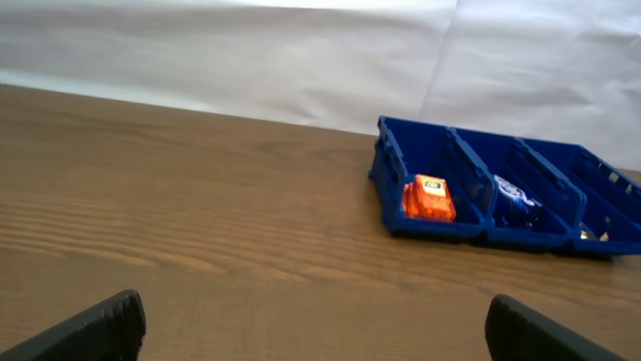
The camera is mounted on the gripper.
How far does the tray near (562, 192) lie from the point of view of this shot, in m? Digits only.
0.401

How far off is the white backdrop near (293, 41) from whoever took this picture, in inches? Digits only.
21.3

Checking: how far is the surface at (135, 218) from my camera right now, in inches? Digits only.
13.8

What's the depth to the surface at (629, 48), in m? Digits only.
0.562

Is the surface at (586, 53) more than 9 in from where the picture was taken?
Yes

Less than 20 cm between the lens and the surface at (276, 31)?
No

